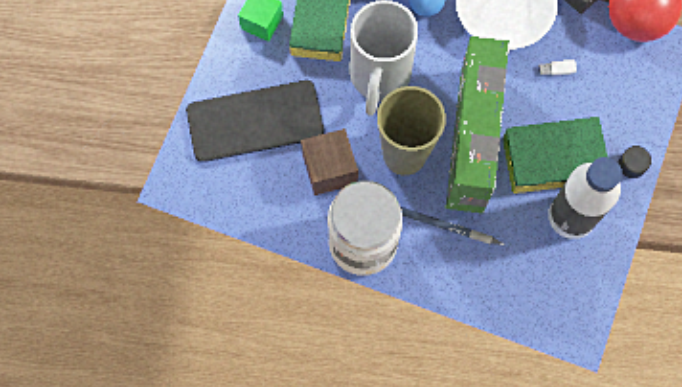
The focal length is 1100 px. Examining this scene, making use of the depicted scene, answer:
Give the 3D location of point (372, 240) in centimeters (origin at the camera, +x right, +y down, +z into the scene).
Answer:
(3.0, 4.4, 102.9)

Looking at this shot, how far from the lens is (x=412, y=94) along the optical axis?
1087mm

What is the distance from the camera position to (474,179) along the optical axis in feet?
3.52

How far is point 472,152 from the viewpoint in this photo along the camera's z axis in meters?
1.08

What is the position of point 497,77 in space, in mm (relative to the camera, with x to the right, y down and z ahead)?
(156, -116, 1101)

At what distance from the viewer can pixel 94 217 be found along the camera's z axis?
2.10 m

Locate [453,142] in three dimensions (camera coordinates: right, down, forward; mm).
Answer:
(119, -54, 1173)

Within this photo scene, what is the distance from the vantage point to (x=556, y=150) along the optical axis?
1143 mm

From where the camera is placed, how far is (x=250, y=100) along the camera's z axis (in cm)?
118.2

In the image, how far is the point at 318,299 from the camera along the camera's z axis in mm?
2057

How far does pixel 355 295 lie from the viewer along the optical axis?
6.756ft

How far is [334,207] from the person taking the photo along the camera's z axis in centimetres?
103.8
